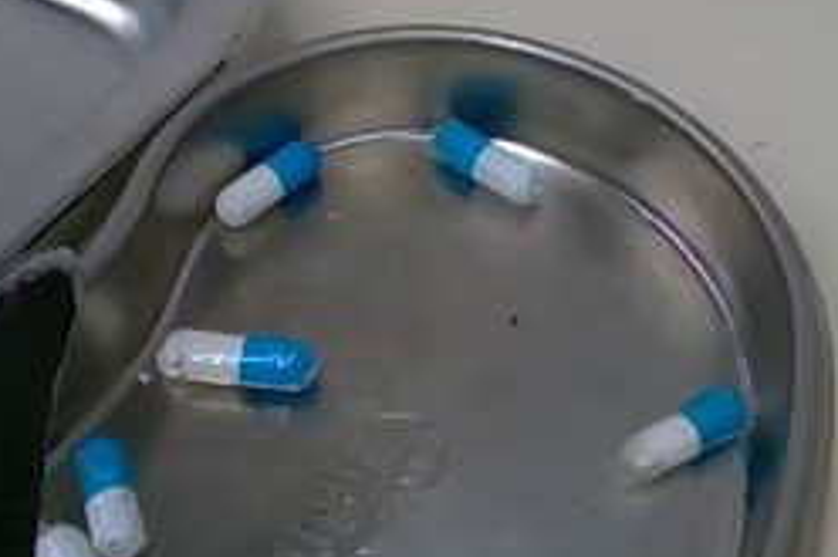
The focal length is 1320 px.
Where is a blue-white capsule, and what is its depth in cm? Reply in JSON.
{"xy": [714, 416], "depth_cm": 19.3}
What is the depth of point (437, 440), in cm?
19.7
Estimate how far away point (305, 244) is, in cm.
22.4
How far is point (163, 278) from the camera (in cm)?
21.2
